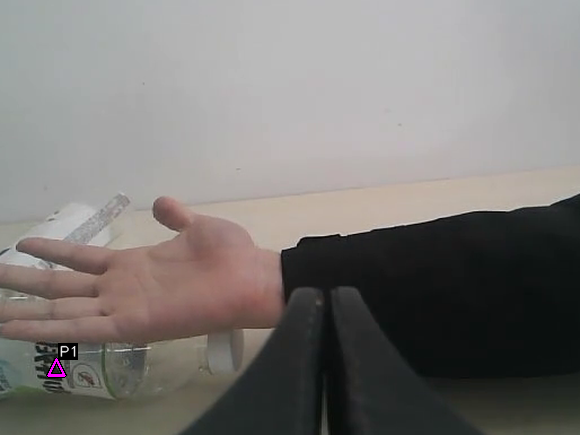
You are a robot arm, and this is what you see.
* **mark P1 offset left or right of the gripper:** left by 17.8 centimetres
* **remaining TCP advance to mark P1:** 21.2 centimetres
